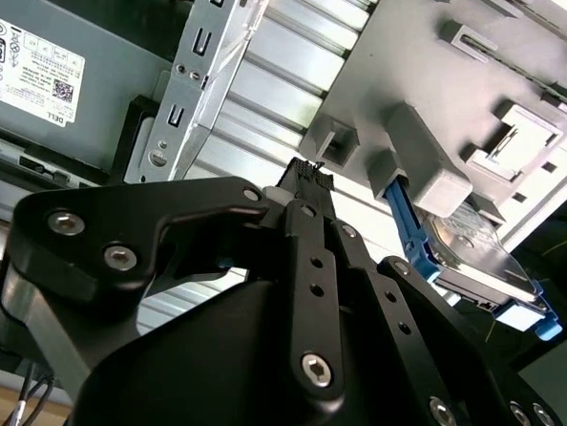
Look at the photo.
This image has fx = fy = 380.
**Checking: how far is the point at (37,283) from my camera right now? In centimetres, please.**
Roughly 6.8 centimetres from the viewpoint.

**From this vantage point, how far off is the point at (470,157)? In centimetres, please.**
Its depth is about 34.9 centimetres.

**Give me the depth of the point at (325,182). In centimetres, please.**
The depth is 16.2 centimetres.

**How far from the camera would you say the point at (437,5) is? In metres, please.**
Close to 0.295 metres.

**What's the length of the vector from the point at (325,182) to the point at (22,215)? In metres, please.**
About 0.114 metres apart.

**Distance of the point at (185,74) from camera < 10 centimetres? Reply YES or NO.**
NO

